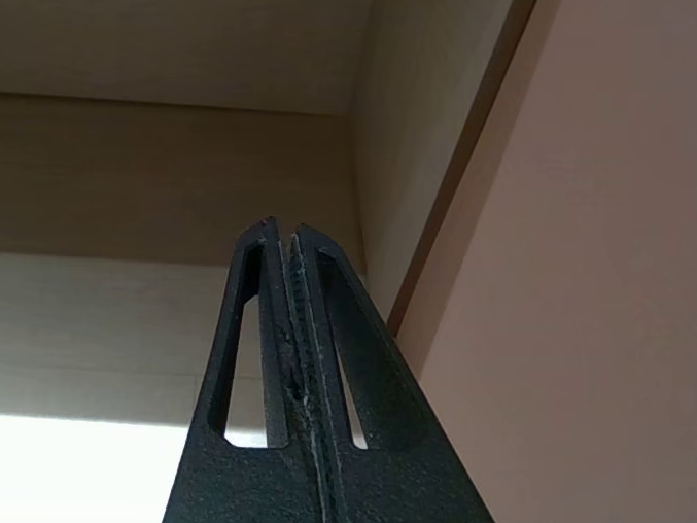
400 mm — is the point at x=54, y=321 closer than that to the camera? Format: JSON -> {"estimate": false}
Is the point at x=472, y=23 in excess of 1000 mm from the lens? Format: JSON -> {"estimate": false}
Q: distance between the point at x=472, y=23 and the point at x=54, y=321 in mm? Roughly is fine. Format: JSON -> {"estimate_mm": 628}
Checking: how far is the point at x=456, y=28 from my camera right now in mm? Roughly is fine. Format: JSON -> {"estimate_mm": 677}
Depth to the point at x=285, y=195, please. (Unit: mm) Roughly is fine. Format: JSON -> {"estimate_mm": 1082}
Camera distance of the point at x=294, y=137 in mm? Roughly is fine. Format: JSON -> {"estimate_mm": 1177}
